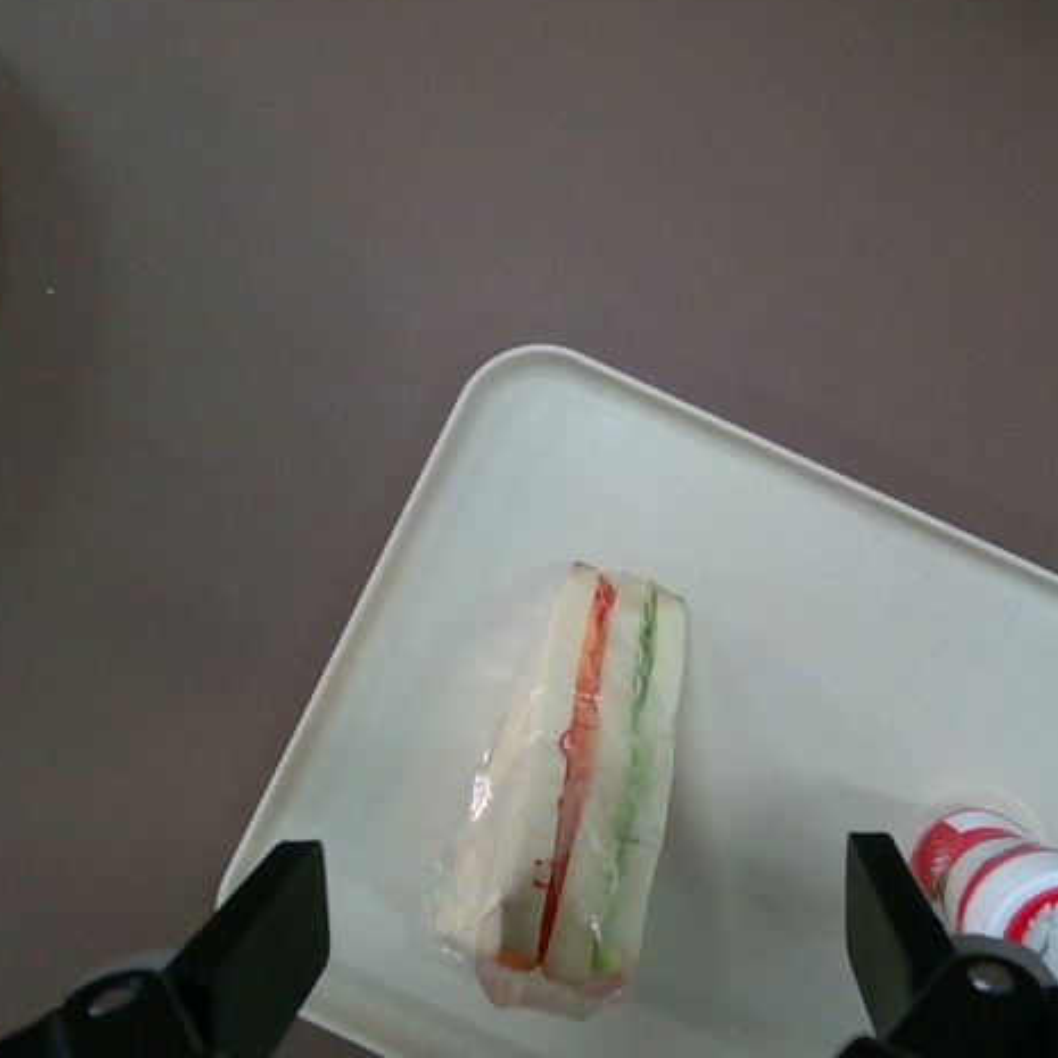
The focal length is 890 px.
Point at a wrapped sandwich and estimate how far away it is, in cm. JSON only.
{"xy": [574, 797], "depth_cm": 24.6}
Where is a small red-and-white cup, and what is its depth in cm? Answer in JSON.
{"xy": [1038, 904], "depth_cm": 23.4}
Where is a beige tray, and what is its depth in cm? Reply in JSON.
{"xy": [822, 626], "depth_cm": 33.5}
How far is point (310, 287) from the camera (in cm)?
34.7
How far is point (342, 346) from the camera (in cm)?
34.5
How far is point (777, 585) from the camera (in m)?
0.336
